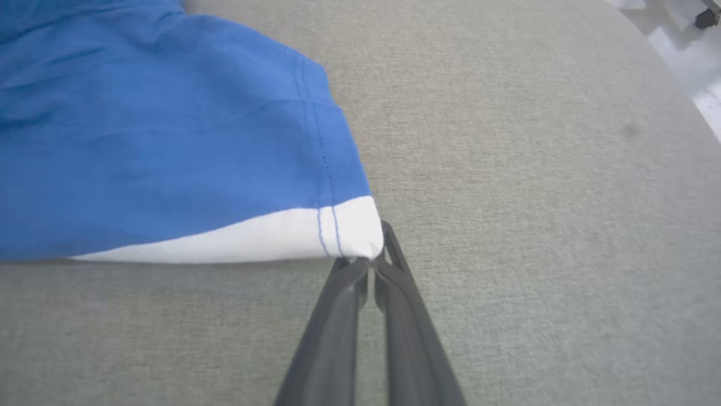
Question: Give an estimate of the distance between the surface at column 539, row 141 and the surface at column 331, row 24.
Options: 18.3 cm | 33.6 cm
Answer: 18.3 cm

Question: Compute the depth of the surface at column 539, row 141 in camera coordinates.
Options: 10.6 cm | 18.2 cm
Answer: 18.2 cm

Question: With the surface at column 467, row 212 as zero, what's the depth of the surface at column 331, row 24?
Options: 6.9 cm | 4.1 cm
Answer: 6.9 cm

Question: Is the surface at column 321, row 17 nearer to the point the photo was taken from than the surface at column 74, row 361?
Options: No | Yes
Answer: No

